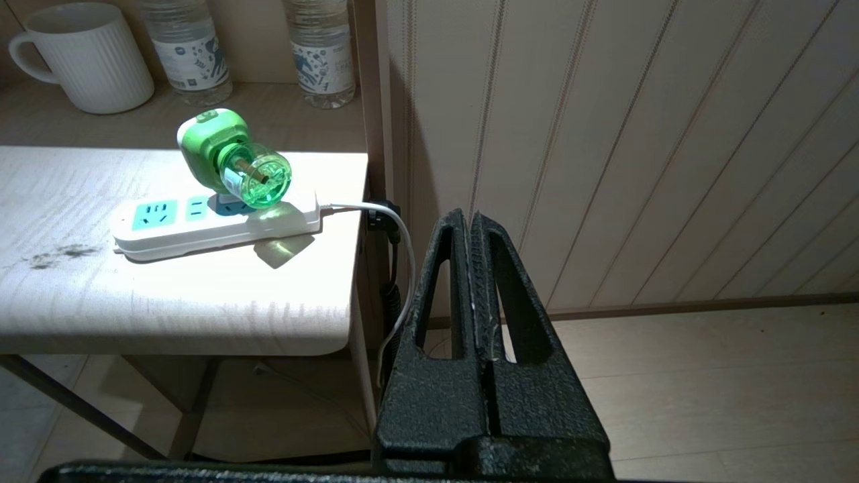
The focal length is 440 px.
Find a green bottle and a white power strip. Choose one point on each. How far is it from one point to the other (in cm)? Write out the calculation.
Green bottle: pixel (239, 168), depth ~ 33.2 cm
White power strip: pixel (162, 227), depth ~ 36.6 cm
Offset in the image plane ~ 9.2 cm
Depth offset = 36.6 - 33.2 = 3.4 cm
Total distance = sqrt(offset in the image plane**2 + depth offset**2) = sqrt(9.2**2 + 3.4**2) = 9.8 cm
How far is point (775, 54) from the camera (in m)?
0.616
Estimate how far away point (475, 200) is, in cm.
76.6
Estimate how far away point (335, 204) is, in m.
0.427
